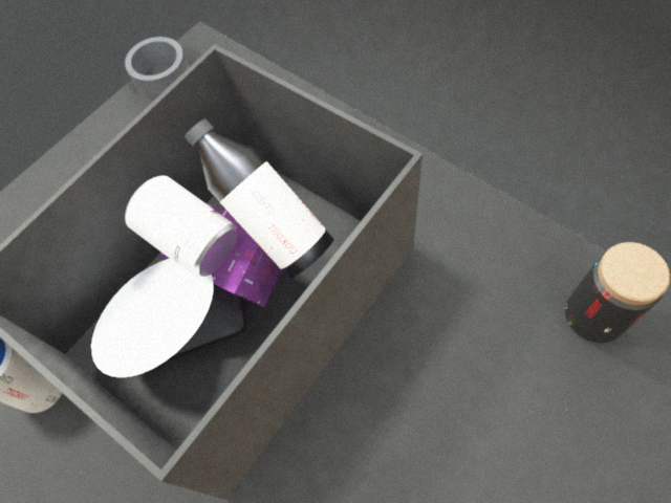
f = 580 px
Query: Estimate the distance between the camera and the spot at (x=113, y=312).
Result: 0.727 m
Query: the spot at (x=106, y=255) vs the jar seen at (x=617, y=291), which is further away
Result: the spot at (x=106, y=255)
Query: Give me the depth of the bottle seen at (x=260, y=200).
Result: 0.612 m
Query: How far from the camera would you say the can seen at (x=180, y=225) is?
Result: 0.633 m
Query: Camera distance of the spot at (x=193, y=488)?
Result: 0.561 m
